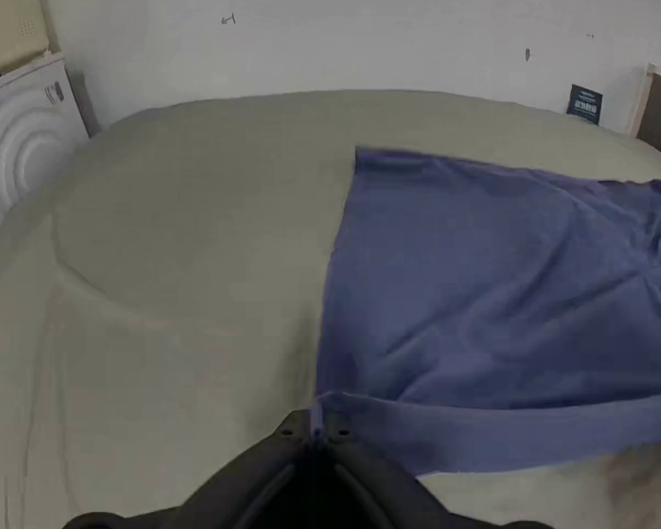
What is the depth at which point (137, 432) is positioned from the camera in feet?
0.572

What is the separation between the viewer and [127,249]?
31.9 cm

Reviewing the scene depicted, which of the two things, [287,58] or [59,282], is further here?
[287,58]

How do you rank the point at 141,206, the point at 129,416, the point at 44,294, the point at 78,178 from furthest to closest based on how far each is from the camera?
the point at 78,178, the point at 141,206, the point at 44,294, the point at 129,416

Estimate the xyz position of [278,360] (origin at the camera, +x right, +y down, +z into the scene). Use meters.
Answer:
(-0.038, 0.070, 0.218)

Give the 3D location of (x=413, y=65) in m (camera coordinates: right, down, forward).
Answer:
(0.269, -0.642, 0.853)

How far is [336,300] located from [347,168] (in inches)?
9.73

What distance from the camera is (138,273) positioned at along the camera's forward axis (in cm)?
28.8

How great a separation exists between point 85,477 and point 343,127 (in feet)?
2.080

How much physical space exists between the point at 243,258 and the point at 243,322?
0.078m

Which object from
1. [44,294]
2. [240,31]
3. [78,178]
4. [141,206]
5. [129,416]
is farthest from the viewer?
[240,31]

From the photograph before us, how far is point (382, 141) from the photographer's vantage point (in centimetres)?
50.7

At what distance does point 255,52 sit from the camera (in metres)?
0.830

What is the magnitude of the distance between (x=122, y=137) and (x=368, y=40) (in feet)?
2.550

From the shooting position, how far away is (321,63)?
0.862 meters

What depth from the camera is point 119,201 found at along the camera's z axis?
16.04 inches

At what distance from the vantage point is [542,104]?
34.59 inches

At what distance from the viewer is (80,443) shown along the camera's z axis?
0.161 meters

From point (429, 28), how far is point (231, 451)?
1108 mm

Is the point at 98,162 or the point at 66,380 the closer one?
the point at 66,380

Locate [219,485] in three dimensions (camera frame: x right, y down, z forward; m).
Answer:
(-0.027, 0.054, 0.060)

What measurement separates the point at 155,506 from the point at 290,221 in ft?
0.962

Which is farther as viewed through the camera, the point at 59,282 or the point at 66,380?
the point at 59,282
